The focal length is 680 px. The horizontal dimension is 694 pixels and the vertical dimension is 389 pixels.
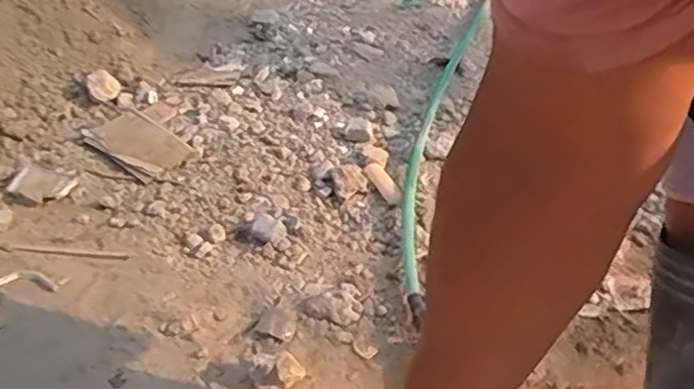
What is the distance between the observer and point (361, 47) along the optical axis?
1388 millimetres

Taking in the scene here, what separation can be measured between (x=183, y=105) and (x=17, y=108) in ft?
0.94

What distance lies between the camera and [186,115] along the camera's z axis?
122.2 centimetres

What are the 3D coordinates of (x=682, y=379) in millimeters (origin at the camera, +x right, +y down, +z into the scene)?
(234, 129, 469)

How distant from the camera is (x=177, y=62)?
53.50 inches

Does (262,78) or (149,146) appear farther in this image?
(262,78)

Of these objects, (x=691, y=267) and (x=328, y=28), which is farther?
(x=328, y=28)

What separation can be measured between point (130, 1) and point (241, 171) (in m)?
0.56

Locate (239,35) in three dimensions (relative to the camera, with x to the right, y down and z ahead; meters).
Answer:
(-0.226, -0.336, 1.429)

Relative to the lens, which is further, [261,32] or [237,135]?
[261,32]

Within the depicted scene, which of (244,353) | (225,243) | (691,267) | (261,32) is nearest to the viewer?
(691,267)

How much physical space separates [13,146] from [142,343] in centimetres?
54.8

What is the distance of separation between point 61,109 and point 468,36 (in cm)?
79.5

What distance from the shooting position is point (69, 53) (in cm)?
129.5

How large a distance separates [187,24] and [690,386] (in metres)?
1.25

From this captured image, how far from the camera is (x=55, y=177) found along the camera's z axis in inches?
42.32

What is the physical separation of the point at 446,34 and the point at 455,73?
0.18 m

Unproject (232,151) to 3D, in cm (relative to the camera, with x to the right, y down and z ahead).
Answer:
(-19.2, -7.2, 113.6)

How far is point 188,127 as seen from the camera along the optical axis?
1.20 m

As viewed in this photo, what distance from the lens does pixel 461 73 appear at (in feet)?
4.23

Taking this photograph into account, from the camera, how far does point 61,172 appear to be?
3.579 feet

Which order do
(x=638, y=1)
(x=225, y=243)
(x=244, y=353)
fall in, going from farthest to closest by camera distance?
(x=225, y=243)
(x=244, y=353)
(x=638, y=1)

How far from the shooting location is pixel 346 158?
1.11 m
